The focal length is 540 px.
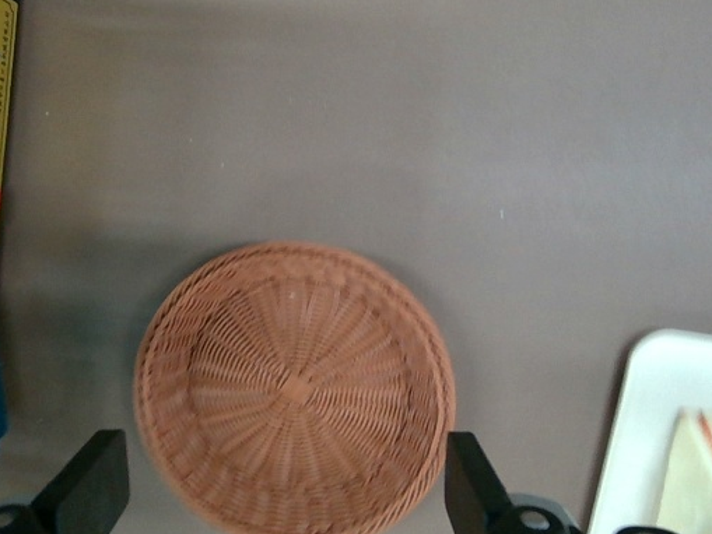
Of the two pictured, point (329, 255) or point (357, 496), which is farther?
point (357, 496)

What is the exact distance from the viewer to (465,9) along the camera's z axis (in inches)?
19.18

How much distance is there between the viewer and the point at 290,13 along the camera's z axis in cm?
49.3

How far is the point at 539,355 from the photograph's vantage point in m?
0.528

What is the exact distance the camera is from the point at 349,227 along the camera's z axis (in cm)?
51.7

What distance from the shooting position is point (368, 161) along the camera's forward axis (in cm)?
50.9

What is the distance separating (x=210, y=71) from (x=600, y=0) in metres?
0.356

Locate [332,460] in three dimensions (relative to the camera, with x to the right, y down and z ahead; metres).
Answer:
(-0.024, 0.191, 0.536)

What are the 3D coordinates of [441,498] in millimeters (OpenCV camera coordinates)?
(86, 234, 551)

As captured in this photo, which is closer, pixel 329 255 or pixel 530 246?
pixel 329 255

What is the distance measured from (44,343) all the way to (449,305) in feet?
1.362

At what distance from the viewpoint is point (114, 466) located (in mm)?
137

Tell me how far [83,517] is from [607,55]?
1.727ft

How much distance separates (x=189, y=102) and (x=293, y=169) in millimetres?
118

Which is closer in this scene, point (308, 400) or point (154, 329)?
point (154, 329)

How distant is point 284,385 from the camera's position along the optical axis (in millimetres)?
527

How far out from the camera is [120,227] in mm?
526

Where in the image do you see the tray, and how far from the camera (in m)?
(665, 406), 0.526 m
